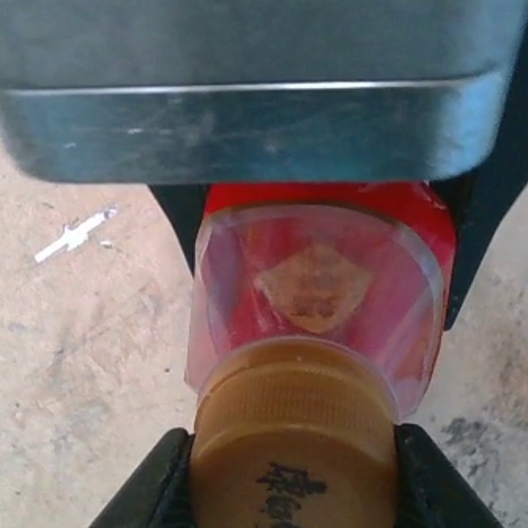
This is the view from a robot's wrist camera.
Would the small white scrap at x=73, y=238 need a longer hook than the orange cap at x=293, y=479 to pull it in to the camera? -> Yes
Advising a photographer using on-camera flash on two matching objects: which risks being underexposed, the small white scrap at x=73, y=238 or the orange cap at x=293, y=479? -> The small white scrap
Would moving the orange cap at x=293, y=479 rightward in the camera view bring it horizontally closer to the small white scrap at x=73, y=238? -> No
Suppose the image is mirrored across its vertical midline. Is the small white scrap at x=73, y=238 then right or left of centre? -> Right
